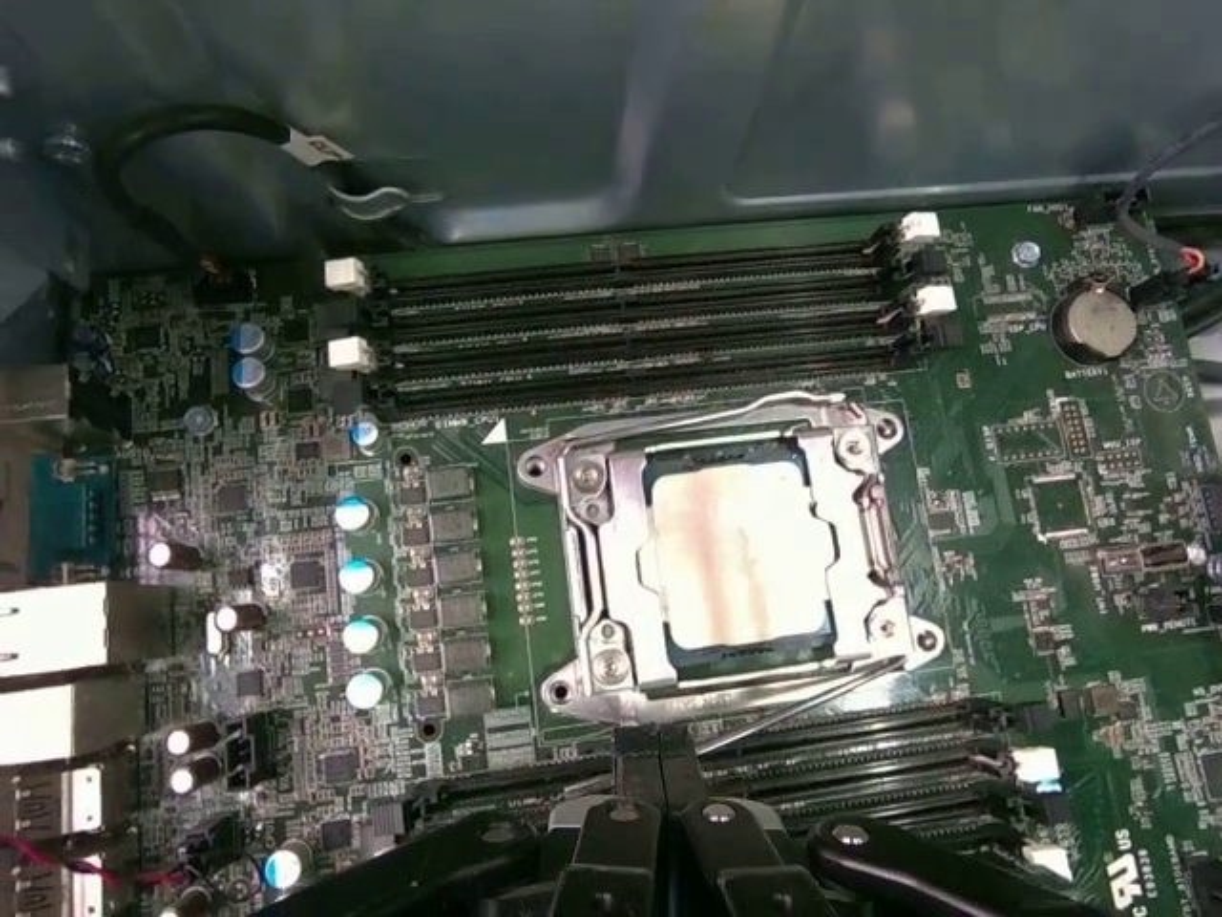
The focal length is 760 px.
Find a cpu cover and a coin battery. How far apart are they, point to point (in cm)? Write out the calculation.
Cpu cover: at (594, 554), depth ~ 18.6 cm
Coin battery: at (1093, 321), depth ~ 20.8 cm
Offset across the image ~ 15.1 cm
Depth offset = 20.8 - 18.6 = 2.2 cm
Total distance = sqrt(offset across the image**2 + depth offset**2) = sqrt(15.1**2 + 2.2**2) = 15.3 cm
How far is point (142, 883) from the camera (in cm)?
16.3
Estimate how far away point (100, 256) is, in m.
0.184
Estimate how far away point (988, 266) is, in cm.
21.5
